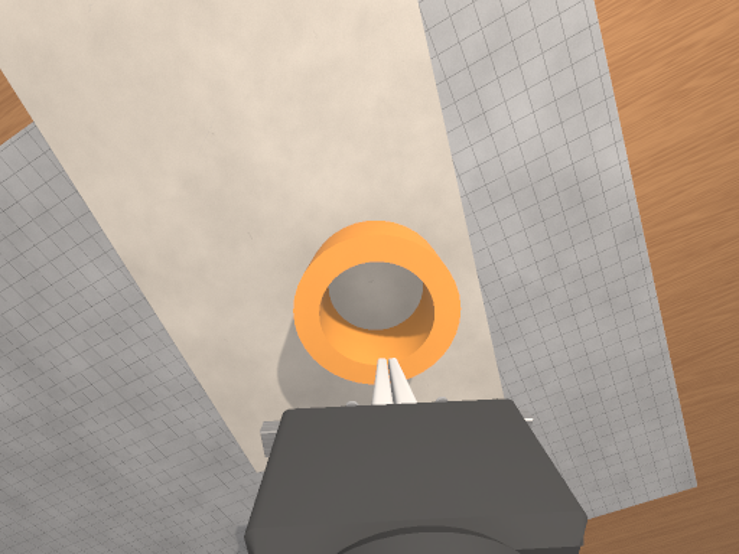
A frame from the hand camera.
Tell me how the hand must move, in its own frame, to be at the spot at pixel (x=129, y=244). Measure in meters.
0.191 m to the left, 0.045 m up and 0.092 m forward, gripper frame.
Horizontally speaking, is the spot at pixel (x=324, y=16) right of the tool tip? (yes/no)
no
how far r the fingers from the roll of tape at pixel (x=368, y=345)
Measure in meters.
About 0.070 m from the roll of tape.
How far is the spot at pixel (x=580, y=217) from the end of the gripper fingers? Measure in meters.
It's 0.183 m.
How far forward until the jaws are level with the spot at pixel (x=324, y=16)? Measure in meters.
Something like 0.086 m.
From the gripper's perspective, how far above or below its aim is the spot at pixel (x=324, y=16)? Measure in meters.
Nudge it 0.186 m up.
